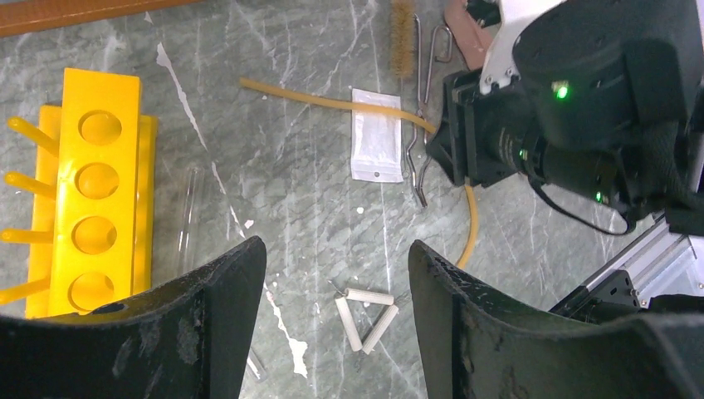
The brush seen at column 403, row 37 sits 16 in from the camera.
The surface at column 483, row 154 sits 12 in from the camera.
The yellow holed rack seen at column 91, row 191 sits 8 in from the camera.
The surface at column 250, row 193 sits 13 in from the camera.
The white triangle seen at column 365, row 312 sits 14 in from the camera.
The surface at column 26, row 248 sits 10 in from the camera.
